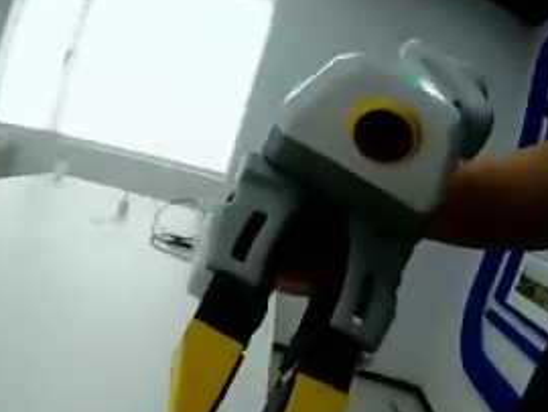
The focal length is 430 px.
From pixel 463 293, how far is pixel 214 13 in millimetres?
2216

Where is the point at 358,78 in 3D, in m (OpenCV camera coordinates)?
(0.032, -0.048, 0.152)

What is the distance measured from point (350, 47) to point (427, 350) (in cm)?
184.2

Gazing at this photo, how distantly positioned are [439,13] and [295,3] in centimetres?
85.3

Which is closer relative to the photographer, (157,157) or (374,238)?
(374,238)

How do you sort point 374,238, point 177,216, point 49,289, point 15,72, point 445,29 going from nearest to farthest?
1. point 374,238
2. point 49,289
3. point 177,216
4. point 445,29
5. point 15,72

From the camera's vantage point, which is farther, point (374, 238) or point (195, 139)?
point (195, 139)

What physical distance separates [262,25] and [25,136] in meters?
1.68

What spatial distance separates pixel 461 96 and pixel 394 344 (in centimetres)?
253.2

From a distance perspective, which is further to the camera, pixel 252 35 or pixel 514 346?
pixel 252 35

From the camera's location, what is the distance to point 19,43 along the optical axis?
2522mm

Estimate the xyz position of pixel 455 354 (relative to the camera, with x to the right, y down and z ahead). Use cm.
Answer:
(108.4, 79.3, 223.4)

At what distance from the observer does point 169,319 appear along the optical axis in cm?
71.8

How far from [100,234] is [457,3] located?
2.42 metres

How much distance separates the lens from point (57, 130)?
99.67 inches

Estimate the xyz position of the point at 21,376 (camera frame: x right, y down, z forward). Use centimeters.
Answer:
(-29.9, 19.1, 41.3)

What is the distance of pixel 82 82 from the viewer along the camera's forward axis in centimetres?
250.7

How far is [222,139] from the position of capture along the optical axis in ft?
8.13

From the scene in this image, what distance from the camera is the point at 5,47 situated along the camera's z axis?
249.8 cm

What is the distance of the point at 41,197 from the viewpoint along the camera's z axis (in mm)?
1393

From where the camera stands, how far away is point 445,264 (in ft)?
7.80

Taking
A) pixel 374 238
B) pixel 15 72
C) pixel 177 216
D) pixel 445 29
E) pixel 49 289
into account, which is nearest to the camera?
pixel 374 238

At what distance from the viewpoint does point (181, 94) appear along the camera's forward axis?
2.47m
